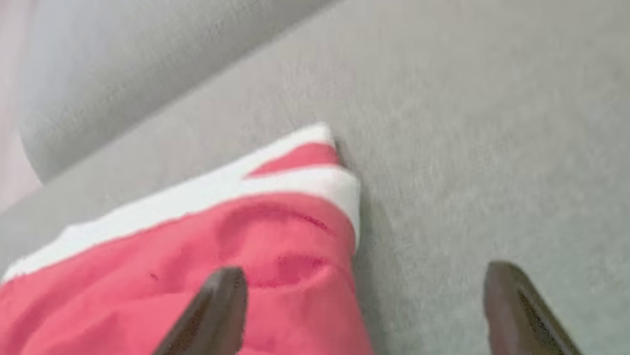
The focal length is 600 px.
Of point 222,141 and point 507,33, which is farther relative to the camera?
point 222,141

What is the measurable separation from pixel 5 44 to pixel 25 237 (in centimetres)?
167.2

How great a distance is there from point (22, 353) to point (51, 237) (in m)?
0.126

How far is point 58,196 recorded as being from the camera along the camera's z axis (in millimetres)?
355

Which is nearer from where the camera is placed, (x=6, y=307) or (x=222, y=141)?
(x=6, y=307)

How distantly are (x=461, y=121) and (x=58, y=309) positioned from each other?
16.6cm

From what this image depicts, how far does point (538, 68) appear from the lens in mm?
225

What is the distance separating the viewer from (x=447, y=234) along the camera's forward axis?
7.82 inches

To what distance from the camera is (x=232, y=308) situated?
98 millimetres

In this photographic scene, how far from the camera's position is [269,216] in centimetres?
19.8

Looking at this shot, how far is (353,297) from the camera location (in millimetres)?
177

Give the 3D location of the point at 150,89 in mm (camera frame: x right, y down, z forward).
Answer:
(-135, -71, 509)

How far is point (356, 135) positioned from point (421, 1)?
86mm

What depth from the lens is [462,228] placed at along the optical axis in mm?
196

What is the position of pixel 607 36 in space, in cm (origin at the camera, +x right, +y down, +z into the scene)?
(10.9, -5.2, 21.9)

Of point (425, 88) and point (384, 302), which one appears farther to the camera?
point (425, 88)

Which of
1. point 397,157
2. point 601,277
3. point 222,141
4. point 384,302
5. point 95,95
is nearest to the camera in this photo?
point 601,277

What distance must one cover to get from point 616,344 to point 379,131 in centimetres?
12.6

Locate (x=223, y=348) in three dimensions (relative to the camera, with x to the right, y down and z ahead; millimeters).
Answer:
(-14, 27, 92)

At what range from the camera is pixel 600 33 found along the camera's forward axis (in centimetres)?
22.1

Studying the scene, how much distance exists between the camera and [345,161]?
0.245 m

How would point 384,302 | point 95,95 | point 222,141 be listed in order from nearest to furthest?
point 384,302
point 222,141
point 95,95

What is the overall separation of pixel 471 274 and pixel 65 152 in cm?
44.3
